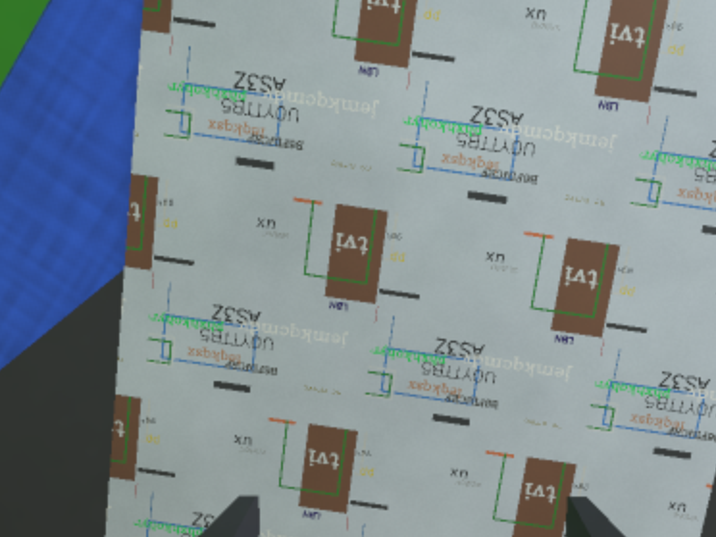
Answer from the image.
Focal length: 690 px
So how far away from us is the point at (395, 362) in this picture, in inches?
The point at (395, 362) lies at roughly 9.2 in from the camera.
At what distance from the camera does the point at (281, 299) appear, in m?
The point at (281, 299) has a depth from the camera of 0.236 m.
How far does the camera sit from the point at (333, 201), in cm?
The point at (333, 201) lies at roughly 23.0 cm from the camera.
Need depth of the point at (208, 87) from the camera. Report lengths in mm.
The point at (208, 87) appears at a camera distance of 230 mm.
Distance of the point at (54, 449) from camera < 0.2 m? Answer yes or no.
no
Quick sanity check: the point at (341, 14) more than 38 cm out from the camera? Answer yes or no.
no
